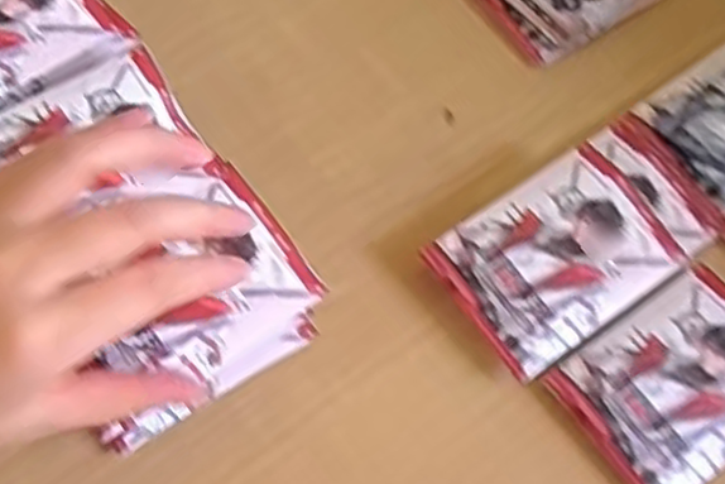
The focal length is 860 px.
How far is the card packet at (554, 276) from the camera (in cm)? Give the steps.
Opposite edges: (469, 316), (636, 193)
True span ≈ 9.5 cm
Span in pixels = √((636 − 469)² + (316 − 193)²) = 207 px
Distance from the camera = focal length × true span / span in pixels = 860 × 9.5 / 207 = 39.5 cm
